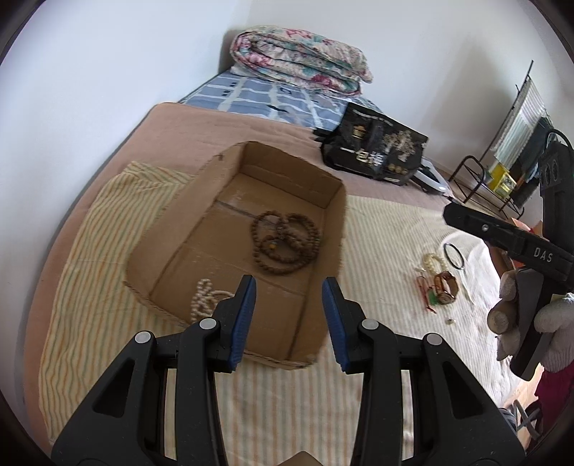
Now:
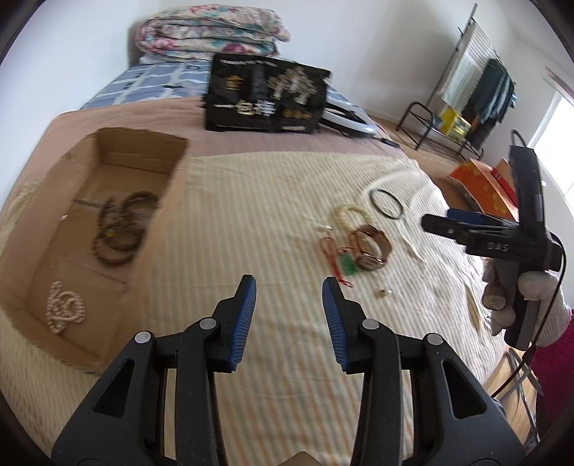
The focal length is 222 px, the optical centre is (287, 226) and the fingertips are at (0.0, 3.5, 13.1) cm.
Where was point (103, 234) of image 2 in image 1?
[262, 243]
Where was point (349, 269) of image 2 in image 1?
[433, 301]
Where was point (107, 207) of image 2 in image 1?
[261, 218]
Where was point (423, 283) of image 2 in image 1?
[472, 320]
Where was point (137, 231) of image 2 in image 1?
[298, 248]
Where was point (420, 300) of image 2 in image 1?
[469, 331]
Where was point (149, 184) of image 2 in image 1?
[296, 207]
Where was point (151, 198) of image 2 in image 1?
[306, 221]
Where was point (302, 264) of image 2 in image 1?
[408, 293]
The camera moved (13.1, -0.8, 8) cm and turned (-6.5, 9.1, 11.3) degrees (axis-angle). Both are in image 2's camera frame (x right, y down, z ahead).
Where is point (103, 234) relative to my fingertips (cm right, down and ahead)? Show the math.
Match in image 1: (262, 243)
Lens distortion: too large to triangulate
Estimated depth ≈ 18.3 cm
Right of the camera ≈ -20.6 cm
Down from the camera ≈ 0.9 cm
From the fingertips = (right, down, depth) − fingertips = (-20.6, 0.9, 18.3) − (0.0, 3.5, 13.1) = (-20.6, -2.6, 5.2) cm
Between the fingers? no
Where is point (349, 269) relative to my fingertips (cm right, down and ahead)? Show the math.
Match in image 1: (433, 301)
Lens distortion: too large to triangulate
Estimated depth ≈ 25.5 cm
Right of the camera ≈ 7.4 cm
Down from the camera ≈ 5.3 cm
From the fingertips = (right, down, depth) − fingertips = (7.4, 5.3, 25.5) − (0.0, 3.5, 13.1) = (7.4, 1.8, 12.4) cm
Between the fingers? no
